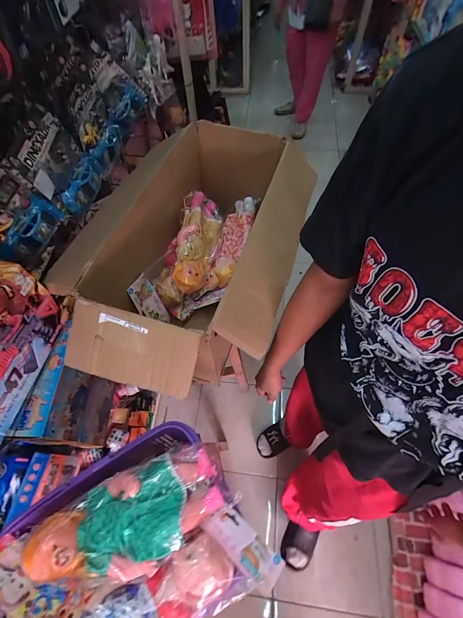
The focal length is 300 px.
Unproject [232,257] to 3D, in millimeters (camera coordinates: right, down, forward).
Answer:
(4, -155, 895)

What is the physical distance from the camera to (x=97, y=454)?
111.0cm

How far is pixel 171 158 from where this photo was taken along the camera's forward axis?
80.2 cm

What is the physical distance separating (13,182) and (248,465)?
4.273ft

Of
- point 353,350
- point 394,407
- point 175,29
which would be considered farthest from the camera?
point 175,29

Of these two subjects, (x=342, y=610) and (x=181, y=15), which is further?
(x=181, y=15)

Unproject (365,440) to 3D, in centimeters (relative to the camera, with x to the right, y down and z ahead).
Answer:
(21.1, 20.7, 46.6)

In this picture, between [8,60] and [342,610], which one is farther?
[342,610]

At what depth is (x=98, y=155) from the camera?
33.25 inches

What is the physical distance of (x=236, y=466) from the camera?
4.311ft

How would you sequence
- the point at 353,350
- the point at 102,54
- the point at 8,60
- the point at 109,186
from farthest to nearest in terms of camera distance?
the point at 109,186
the point at 102,54
the point at 8,60
the point at 353,350

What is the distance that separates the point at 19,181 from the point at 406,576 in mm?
1672

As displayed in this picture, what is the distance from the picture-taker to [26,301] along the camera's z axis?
59.2 centimetres

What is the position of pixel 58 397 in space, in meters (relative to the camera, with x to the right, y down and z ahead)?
(-0.388, 0.198, 0.663)

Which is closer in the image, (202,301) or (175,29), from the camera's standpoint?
(202,301)

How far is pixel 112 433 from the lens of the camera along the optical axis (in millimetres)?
1146

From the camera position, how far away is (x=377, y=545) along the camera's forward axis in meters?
1.154

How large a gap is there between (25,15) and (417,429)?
90.8 centimetres

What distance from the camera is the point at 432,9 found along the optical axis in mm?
1131

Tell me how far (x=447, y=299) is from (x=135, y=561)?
1.759 ft

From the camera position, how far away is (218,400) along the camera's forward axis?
1.446m

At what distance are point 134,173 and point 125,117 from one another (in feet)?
0.880

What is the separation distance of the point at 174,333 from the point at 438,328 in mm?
390
